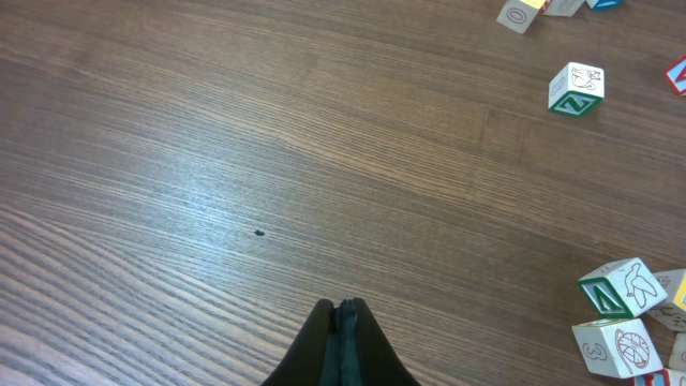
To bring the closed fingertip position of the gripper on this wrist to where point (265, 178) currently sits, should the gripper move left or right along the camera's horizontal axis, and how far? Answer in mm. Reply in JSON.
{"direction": "left", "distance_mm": 62}

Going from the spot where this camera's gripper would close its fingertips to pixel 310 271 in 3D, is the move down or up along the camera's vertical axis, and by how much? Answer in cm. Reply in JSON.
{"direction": "down", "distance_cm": 2.3}

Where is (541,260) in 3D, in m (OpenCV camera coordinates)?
(0.150, 0.050, 0.262)

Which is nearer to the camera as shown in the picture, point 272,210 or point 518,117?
point 272,210

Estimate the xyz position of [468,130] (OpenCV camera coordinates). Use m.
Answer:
(0.108, -0.055, 0.301)

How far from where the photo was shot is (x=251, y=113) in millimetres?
299

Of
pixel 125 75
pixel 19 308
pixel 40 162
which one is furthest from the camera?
pixel 125 75

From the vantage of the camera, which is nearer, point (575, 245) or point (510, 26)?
point (575, 245)

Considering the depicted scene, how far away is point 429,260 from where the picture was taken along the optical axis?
0.259 m

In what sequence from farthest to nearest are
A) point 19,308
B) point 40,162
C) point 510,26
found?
point 510,26 > point 40,162 > point 19,308

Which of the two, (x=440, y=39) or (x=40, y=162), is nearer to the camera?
(x=40, y=162)

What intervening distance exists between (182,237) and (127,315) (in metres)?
0.063

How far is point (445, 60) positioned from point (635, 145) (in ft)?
0.595

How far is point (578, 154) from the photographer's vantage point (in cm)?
29.6

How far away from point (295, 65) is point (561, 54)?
0.844 feet

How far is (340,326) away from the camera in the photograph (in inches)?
3.23

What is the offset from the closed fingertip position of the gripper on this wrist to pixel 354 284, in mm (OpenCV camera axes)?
(9, 32, 156)

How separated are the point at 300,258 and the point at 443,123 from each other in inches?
6.57

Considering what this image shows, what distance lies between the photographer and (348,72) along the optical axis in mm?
319

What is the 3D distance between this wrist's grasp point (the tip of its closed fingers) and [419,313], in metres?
0.168

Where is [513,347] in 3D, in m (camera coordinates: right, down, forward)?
(0.118, 0.107, 0.240)

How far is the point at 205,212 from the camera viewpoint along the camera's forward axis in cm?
26.6

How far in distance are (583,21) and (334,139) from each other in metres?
0.291

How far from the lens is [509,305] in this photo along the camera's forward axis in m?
0.250

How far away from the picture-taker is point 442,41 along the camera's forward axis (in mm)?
336

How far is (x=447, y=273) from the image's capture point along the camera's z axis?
0.256m

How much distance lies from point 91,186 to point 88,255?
2.21 inches
